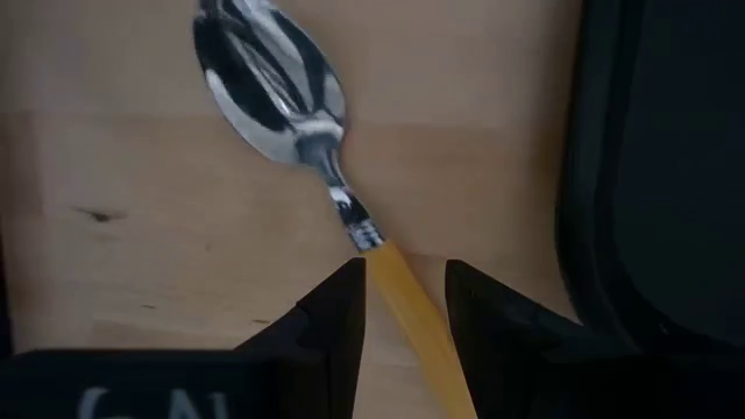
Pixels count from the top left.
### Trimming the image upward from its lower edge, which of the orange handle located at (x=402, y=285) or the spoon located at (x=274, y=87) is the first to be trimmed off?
The orange handle

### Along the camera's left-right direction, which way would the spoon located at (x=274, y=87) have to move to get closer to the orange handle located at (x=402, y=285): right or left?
Right

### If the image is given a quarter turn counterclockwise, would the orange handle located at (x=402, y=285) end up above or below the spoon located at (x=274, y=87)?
Above

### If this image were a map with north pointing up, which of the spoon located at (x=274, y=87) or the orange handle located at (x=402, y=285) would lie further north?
The spoon

